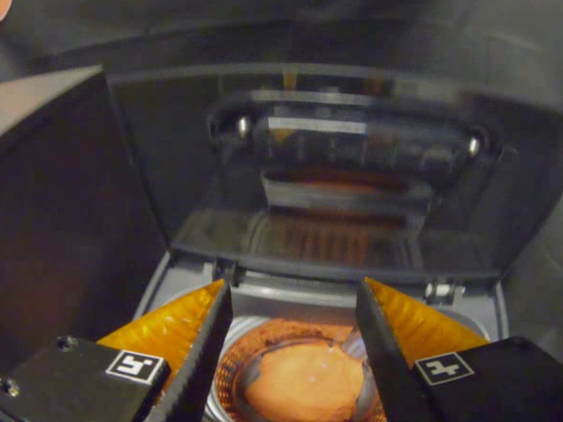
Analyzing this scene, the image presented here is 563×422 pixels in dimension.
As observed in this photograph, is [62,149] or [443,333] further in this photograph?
[62,149]

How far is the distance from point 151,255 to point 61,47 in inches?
25.86

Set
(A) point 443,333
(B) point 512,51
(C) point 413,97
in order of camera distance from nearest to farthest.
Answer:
(A) point 443,333 < (C) point 413,97 < (B) point 512,51

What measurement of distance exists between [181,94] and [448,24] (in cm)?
54.1

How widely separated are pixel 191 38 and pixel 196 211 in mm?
441

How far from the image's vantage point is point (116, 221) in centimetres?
27.7

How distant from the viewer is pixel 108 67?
1.774 feet

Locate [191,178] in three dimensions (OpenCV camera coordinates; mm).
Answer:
(-78, -31, 256)

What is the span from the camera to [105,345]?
0.079 m

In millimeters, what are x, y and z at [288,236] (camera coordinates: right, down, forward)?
(6, 27, 287)

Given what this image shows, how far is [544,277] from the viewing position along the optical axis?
16.95 inches

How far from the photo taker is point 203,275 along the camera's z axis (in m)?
0.314

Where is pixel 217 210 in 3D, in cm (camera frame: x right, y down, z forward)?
(-6.0, 0.1, 28.3)

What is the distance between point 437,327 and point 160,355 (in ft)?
0.339

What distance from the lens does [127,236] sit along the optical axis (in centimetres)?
29.4

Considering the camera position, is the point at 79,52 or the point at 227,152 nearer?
the point at 227,152

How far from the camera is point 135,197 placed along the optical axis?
29.2 cm

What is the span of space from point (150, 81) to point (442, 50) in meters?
0.550

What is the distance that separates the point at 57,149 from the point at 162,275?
188mm

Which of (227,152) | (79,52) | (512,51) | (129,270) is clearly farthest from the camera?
(79,52)

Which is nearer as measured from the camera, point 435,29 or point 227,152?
point 227,152

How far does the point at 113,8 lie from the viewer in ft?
1.365

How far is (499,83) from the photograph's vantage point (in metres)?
0.449
